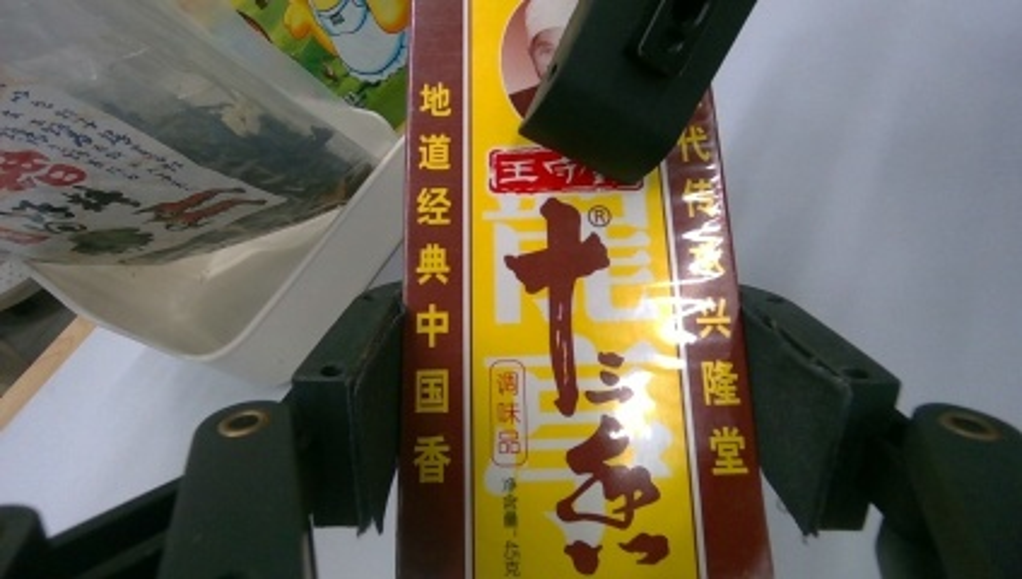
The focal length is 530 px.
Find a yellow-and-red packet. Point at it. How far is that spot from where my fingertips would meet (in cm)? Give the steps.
Where the fingertips would meet: pixel (556, 324), depth ≈ 11.4 cm
Yellow-and-red packet: pixel (579, 471), depth ≈ 7.7 cm
Forward = object depth - fingertip depth = 7.7 - 11.4 = -3.7 cm
Right of the fingertips ≈ 0.0 cm
Down from the fingertips ≈ 1.9 cm
Distance = sqrt(forward^2 + right^2 + down^2) = sqrt((-3.7)^2 + 0.0^2 + 1.9^2) = 4.2 cm
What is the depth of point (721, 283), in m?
0.08
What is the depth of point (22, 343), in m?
1.42
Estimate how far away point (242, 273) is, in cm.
31.2
